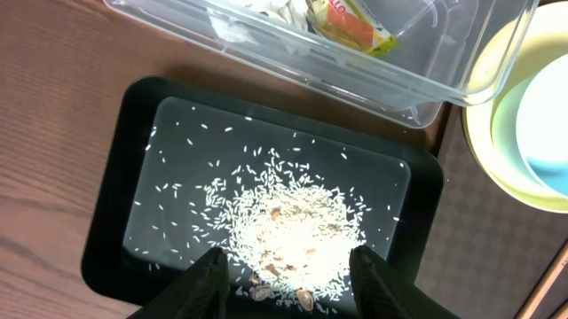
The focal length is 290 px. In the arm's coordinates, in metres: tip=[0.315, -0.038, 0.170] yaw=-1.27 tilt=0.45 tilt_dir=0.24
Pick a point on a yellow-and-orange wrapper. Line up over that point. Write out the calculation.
Yellow-and-orange wrapper: pixel (342, 19)
Where the gripper would land: (279, 194)
Offset right in the picture ≈ 0.055 m
Offset up in the picture ≈ 0.157 m
Picture right, in the arm's axes = (cos(yaw), sin(yaw)) = (cos(-1.27), sin(-1.27)) = (0.296, -0.955)
Picture up, in the arm's axes = (-sin(yaw), cos(yaw)) = (0.955, 0.296)
Move = offset right · picture right + offset up · picture up = 0.055 · (0.296, -0.955) + 0.157 · (0.955, 0.296) = (0.166, -0.006) m
Target = tip + move = (0.315, -0.038) + (0.166, -0.006) = (0.481, -0.044) m
Length of the move = √(0.166² + (-0.006)²) = 0.166 m
Lined up before the move (within 0.02 m)? 0.166 ≥ 0.02, so no
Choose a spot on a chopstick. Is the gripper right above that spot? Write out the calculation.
Chopstick: pixel (553, 269)
Where the gripper would land: (279, 194)
Offset right in the picture ≈ 0.262 m
Offset up in the picture ≈ -0.071 m
Picture right, in the arm's axes = (cos(yaw), sin(yaw)) = (cos(-1.27), sin(-1.27)) = (0.296, -0.955)
Picture up, in the arm's axes = (-sin(yaw), cos(yaw)) = (0.955, 0.296)
Move = offset right · picture right + offset up · picture up = 0.262 · (0.296, -0.955) + (-0.071) · (0.955, 0.296) = (0.010, -0.271) m
Target = tip + move = (0.315, -0.038) + (0.010, -0.271) = (0.325, -0.309) m
Length of the move = √(0.010² + (-0.271)²) = 0.271 m
Lined up (within 0.02 m)? 0.271 ≥ 0.02, so no
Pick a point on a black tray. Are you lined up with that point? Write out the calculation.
Black tray: pixel (117, 276)
Where the gripper would land: (279, 194)
Offset right in the picture ≈ -0.147 m
Offset up in the picture ≈ -0.075 m
Picture right, in the arm's axes = (cos(yaw), sin(yaw)) = (cos(-1.27), sin(-1.27)) = (0.296, -0.955)
Picture up, in the arm's axes = (-sin(yaw), cos(yaw)) = (0.955, 0.296)
Move = offset right · picture right + offset up · picture up = -0.147 · (0.296, -0.955) + (-0.075) · (0.955, 0.296) = (-0.115, 0.118) m
Target = tip + move = (0.315, -0.038) + (-0.115, 0.118) = (0.200, 0.080) m
Length of the move = √((-0.115)² + 0.118²) = 0.165 m
Lined up (within 0.02 m)? 0.165 ≥ 0.02, so no
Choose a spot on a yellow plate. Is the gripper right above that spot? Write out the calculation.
Yellow plate: pixel (545, 44)
Where the gripper would land: (279, 194)
Offset right in the picture ≈ 0.244 m
Offset up in the picture ≈ 0.140 m
Picture right, in the arm's axes = (cos(yaw), sin(yaw)) = (cos(-1.27), sin(-1.27)) = (0.296, -0.955)
Picture up, in the arm's axes = (-sin(yaw), cos(yaw)) = (0.955, 0.296)
Move = offset right · picture right + offset up · picture up = 0.244 · (0.296, -0.955) + 0.140 · (0.955, 0.296) = (0.206, -0.192) m
Target = tip + move = (0.315, -0.038) + (0.206, -0.192) = (0.521, -0.230) m
Length of the move = √(0.206² + (-0.192)²) = 0.282 m
Lined up (within 0.02 m)? 0.282 ≥ 0.02, so no
